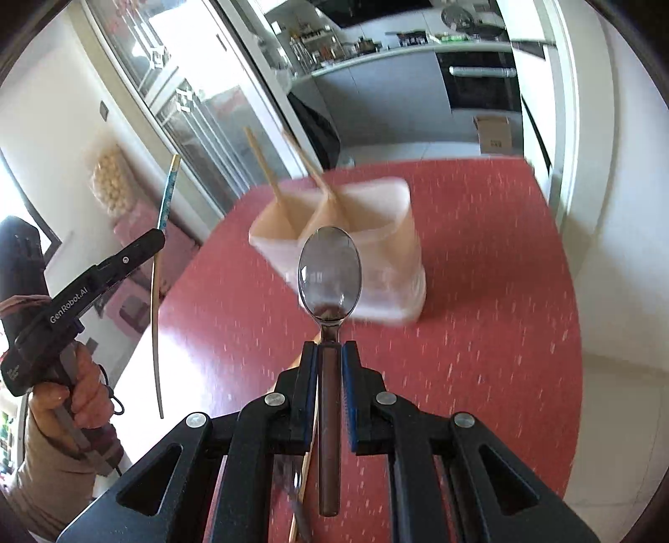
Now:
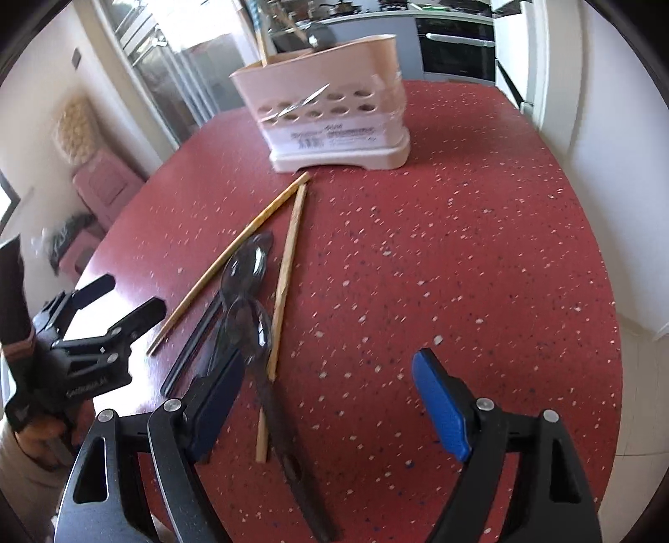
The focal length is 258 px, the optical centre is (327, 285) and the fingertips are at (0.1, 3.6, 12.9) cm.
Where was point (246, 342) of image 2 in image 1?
[284, 479]
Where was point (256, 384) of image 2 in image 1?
[291, 501]
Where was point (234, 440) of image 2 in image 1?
[276, 528]
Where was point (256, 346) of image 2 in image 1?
[290, 483]
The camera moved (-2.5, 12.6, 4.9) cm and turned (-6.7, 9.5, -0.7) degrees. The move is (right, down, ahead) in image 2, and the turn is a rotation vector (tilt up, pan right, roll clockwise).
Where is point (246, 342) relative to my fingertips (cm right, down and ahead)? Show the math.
Match in image 1: (284, 479)
Lens distortion: too large to triangulate
Estimated depth ≈ 16.1 cm
Right of the camera ≈ -5.3 cm
Down from the camera ≈ 3.8 cm
Offset = (right, down, depth) − fingertips = (-5.3, 3.8, 16.1) − (0.1, 3.6, 12.9) = (-5.4, 0.2, 3.2) cm
Would the fingertips close on that exact spot? no
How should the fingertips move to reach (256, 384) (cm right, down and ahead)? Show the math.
Match in image 1: (291, 501)
Lens distortion: too large to triangulate
Estimated depth ≈ 14.8 cm
Right of the camera ≈ -4.4 cm
Down from the camera ≈ 6.2 cm
Offset = (right, down, depth) − fingertips = (-4.4, 6.2, 14.8) − (0.1, 3.6, 12.9) = (-4.5, 2.6, 1.9) cm
Would the fingertips close on that exact spot? no
